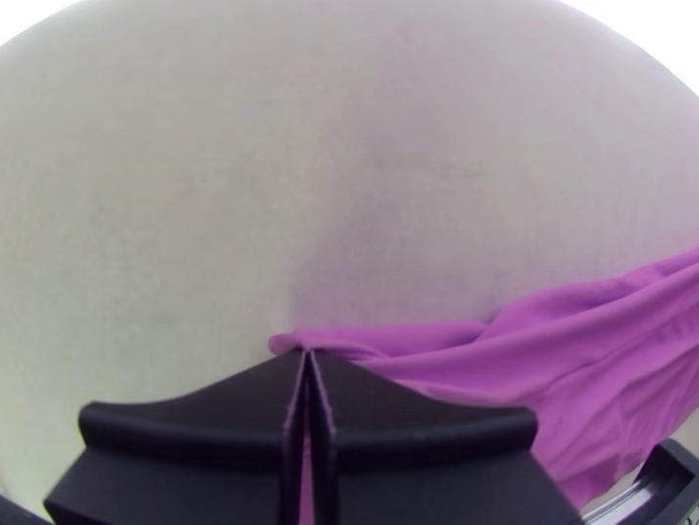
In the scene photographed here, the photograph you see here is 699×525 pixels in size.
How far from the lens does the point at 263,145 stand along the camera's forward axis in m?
0.123

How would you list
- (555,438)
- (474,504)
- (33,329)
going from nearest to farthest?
(474,504), (33,329), (555,438)

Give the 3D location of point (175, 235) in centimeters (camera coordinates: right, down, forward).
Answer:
(-6.8, -1.1, 11.8)

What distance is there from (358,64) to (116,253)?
131 millimetres

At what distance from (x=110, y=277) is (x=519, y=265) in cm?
18.2

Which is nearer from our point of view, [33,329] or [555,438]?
[33,329]

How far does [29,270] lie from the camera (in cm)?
10.5

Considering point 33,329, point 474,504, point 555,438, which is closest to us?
point 474,504

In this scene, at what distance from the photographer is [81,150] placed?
4.28 inches

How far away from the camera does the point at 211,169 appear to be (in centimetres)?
12.0

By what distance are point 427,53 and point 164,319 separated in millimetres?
166

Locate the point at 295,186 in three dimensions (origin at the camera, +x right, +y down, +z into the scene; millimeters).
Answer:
(-20, -29, 126)

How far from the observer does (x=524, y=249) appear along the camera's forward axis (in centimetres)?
14.3

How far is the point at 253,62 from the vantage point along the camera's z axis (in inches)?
4.76

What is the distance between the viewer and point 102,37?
106 millimetres

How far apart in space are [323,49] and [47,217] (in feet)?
0.488

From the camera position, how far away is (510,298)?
0.143 metres

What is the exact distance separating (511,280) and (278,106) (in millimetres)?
126

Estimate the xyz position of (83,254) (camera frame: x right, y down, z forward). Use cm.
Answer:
(-11.4, -0.4, 11.1)

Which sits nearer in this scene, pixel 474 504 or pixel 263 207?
pixel 474 504

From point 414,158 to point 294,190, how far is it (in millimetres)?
51

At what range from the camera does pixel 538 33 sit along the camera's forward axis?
146 mm

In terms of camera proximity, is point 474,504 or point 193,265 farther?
point 193,265
